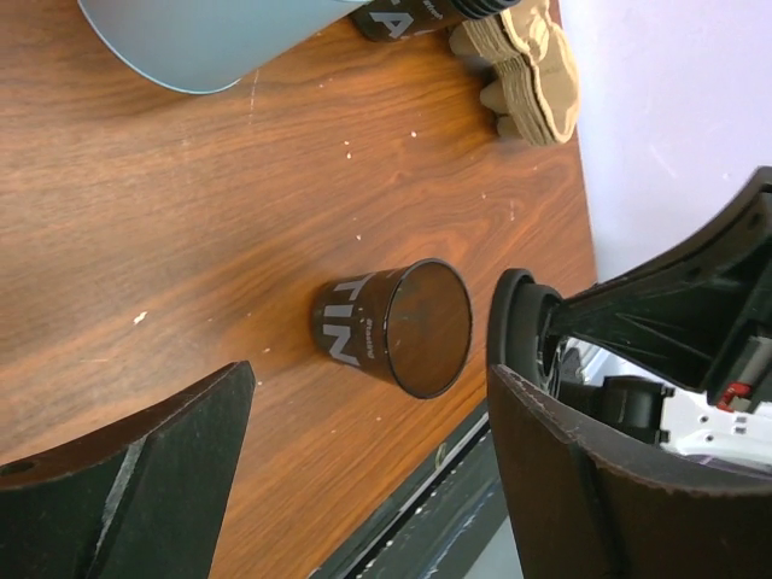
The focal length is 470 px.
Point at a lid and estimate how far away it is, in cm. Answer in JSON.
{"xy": [516, 339], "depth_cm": 22.7}
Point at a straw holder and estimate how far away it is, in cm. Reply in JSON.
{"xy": [205, 35], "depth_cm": 21.6}
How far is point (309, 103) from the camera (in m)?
0.341
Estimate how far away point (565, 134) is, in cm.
49.7
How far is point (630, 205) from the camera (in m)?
0.741
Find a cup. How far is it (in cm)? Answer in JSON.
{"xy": [362, 323], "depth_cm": 28.8}
